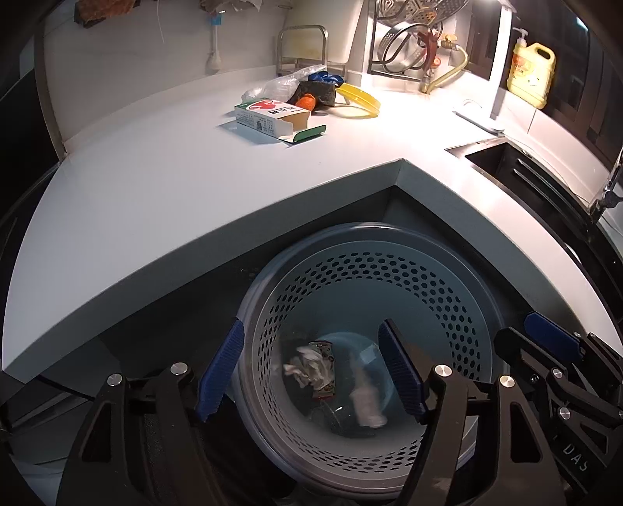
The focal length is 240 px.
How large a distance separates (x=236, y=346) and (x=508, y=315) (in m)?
0.28

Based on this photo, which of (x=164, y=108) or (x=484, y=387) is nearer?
(x=484, y=387)

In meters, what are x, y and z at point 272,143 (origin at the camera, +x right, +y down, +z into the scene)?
(-0.042, -0.127, 0.233)

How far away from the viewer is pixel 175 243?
0.14m

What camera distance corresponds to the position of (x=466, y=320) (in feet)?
0.76

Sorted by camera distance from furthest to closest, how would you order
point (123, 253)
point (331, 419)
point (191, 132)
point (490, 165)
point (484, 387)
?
point (490, 165) → point (331, 419) → point (191, 132) → point (123, 253) → point (484, 387)

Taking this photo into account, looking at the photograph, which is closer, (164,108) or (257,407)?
(257,407)

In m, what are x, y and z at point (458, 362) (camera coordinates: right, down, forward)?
(0.181, 0.125, 0.235)

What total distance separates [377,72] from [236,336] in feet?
2.14

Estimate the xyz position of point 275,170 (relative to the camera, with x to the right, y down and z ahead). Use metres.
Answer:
(-0.032, -0.079, 0.197)

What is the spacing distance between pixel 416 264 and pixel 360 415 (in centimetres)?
26.7

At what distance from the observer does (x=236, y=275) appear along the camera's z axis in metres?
0.21

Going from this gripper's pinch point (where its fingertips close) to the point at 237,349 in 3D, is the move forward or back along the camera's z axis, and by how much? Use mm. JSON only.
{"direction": "back", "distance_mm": 28}

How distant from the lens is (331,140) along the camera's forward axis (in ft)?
0.80

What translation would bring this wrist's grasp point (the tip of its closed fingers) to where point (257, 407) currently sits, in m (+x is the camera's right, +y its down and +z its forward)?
(-0.039, 0.072, 0.017)

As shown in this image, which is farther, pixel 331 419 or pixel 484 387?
pixel 331 419

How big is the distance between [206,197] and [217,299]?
9.8cm

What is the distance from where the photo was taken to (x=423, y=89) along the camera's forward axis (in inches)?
22.55

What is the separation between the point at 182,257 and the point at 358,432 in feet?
1.16

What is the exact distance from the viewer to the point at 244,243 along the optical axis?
178 mm

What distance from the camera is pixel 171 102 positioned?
42.8 cm

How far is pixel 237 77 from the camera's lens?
513 mm

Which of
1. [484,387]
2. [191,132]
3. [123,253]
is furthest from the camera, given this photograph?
[191,132]

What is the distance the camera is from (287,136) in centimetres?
23.7

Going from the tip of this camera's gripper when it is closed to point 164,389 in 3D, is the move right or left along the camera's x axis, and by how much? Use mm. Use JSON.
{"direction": "left", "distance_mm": 48}

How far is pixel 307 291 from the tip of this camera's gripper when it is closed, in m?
0.16

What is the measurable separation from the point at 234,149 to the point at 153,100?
1.584 ft
